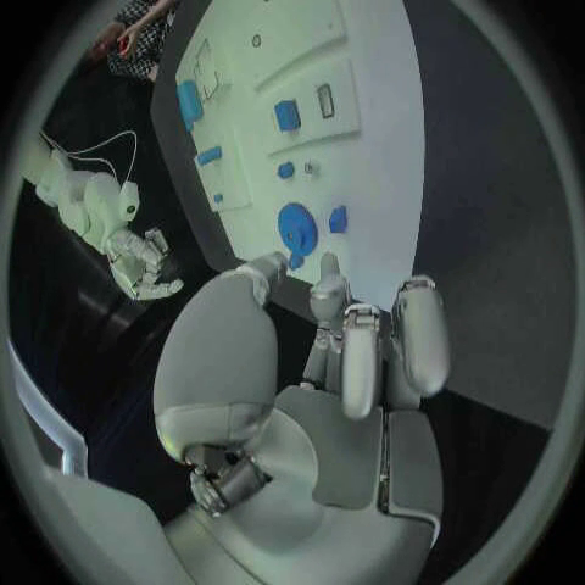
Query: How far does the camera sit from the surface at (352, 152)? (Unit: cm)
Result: About 12.3 cm.
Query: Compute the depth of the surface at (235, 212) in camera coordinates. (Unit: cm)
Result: Its depth is about 30.9 cm.
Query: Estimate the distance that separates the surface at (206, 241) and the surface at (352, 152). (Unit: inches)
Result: Roughly 23.0 in.
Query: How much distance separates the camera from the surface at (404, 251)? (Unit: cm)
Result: Its depth is about 14.2 cm.
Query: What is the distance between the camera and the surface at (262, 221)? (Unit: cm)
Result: Around 26.8 cm.
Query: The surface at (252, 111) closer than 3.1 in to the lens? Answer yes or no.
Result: no
